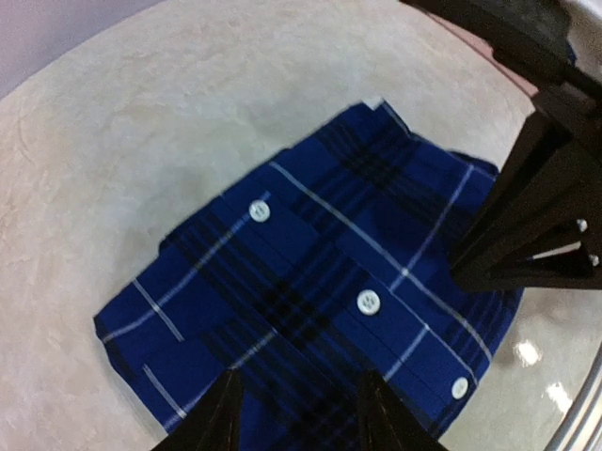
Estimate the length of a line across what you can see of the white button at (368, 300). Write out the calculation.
True size ≈ 1.4 cm
Opposite edges: (368, 289), (368, 315)
Size in pixels = 315 - 289 = 26 px
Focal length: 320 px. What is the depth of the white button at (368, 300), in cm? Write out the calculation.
Depth = focal length * true size / size in pixels = 320 * 1.4 / 26 = 17.2 cm
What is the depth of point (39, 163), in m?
0.253
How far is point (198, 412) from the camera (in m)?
0.067
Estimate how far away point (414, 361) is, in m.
0.158
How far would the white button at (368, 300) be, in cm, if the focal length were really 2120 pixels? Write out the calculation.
Depth = focal length * true size / size in pixels = 2120 * 1.4 / 26 = 114.2 cm
